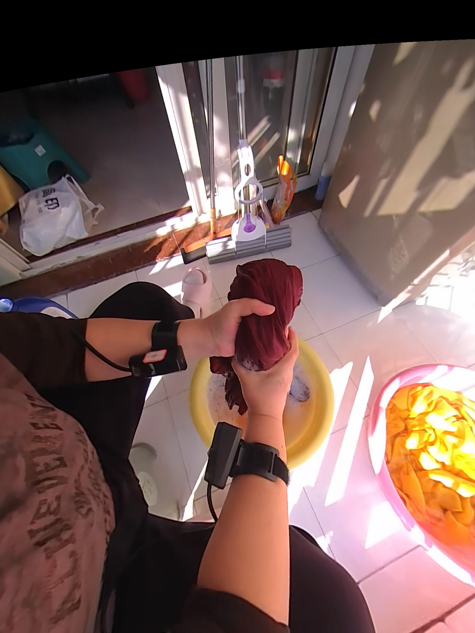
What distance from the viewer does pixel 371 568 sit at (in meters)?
0.57

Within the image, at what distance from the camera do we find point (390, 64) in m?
0.56

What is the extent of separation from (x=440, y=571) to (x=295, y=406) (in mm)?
483

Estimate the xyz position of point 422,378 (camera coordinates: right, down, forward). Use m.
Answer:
(0.524, 0.177, 0.653)

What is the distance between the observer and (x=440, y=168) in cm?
52.6

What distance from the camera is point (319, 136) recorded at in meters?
1.03

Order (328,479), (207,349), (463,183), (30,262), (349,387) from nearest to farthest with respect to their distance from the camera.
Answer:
(207,349) < (463,183) < (328,479) < (349,387) < (30,262)

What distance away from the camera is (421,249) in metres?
0.64

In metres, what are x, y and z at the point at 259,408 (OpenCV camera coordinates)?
(0.032, 0.133, 0.334)

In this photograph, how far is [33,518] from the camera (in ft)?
0.55

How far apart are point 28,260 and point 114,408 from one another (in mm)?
948

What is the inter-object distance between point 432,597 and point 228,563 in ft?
2.31

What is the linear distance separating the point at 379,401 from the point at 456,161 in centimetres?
56.7

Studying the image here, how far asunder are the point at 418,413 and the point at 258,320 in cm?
64.3

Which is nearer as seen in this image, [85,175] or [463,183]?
[463,183]

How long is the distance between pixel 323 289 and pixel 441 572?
0.87 meters

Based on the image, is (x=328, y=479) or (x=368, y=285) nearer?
(x=328, y=479)

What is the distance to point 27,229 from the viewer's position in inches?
37.18

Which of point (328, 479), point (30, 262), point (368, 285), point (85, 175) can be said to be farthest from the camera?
point (85, 175)

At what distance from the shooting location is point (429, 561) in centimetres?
55.9

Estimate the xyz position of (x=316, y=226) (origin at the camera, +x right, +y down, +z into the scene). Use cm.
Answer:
(37.8, -43.0, 110.6)

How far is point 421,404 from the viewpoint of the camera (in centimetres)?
63.8

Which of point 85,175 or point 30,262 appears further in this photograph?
point 85,175
